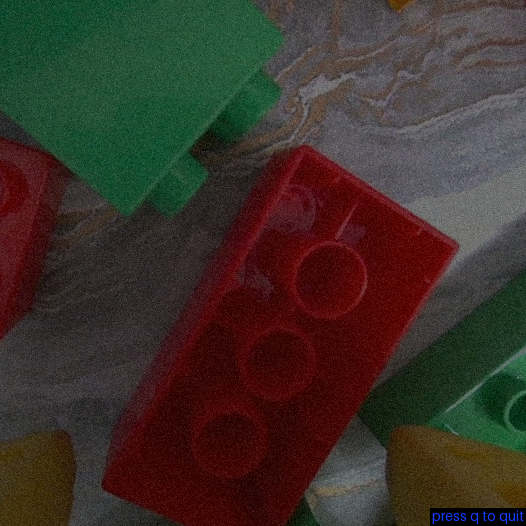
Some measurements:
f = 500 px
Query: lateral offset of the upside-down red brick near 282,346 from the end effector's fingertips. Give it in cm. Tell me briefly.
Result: Probably 0.9 cm right.
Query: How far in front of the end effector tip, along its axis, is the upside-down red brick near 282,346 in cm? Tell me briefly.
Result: Approximately 0.6 cm.
